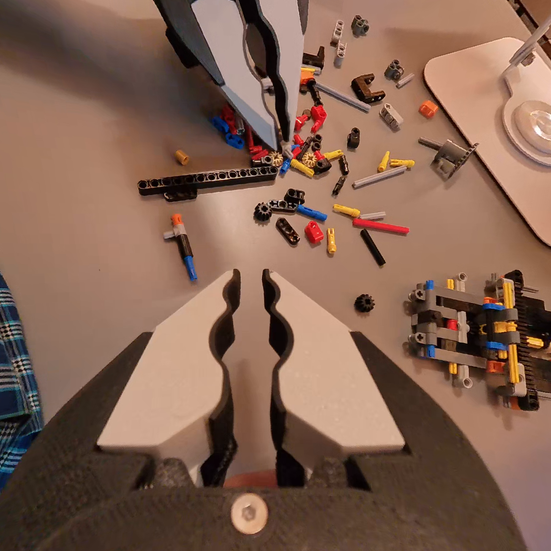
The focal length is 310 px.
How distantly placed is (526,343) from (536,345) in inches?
0.92

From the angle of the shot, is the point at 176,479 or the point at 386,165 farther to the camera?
the point at 386,165

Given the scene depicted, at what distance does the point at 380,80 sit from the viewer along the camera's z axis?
1.047 ft

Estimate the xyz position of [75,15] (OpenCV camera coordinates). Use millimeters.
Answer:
(-163, -207, 255)

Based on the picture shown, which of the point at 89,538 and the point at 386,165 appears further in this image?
the point at 386,165

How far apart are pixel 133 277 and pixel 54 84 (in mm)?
162

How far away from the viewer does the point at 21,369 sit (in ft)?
0.495

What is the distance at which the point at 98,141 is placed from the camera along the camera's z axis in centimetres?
22.1

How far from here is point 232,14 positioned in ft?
0.620

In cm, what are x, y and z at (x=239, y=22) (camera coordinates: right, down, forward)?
(-2.3, -14.6, 19.2)

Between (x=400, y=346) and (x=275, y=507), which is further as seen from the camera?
(x=400, y=346)

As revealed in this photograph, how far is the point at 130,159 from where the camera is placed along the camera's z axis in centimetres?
22.3

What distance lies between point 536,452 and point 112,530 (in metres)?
0.293

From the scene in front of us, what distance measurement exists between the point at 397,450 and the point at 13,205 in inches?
9.71

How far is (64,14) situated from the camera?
252 millimetres

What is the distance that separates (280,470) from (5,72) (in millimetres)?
334

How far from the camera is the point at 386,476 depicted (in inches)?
2.23

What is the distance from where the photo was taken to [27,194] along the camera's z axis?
7.67 inches

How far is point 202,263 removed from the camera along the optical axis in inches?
8.27

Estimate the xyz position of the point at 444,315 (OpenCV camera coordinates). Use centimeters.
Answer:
(12.2, 3.1, 23.3)

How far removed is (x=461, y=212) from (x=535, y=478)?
0.209 m
